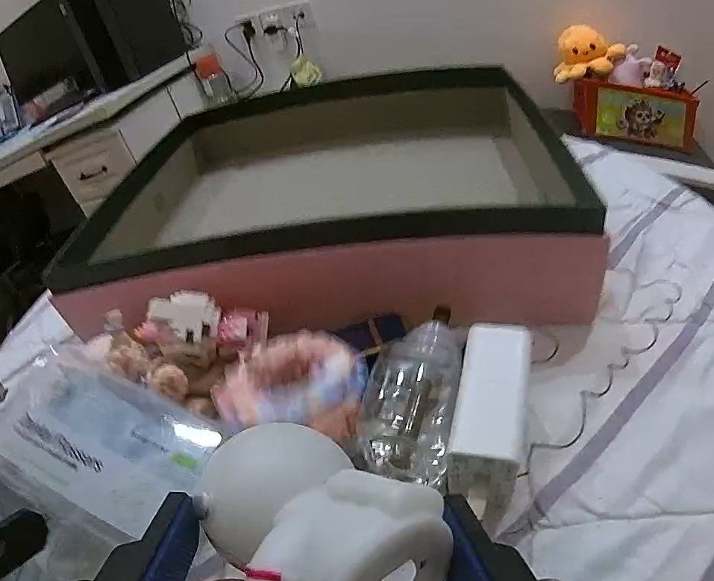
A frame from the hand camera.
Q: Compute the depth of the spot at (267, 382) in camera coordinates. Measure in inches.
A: 6.3in
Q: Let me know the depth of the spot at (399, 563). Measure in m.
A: 0.082m
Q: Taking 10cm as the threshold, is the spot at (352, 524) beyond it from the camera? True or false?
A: false
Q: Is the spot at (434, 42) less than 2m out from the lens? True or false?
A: true
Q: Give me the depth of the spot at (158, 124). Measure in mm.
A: 1151mm
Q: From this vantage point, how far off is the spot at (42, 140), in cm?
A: 104.8cm
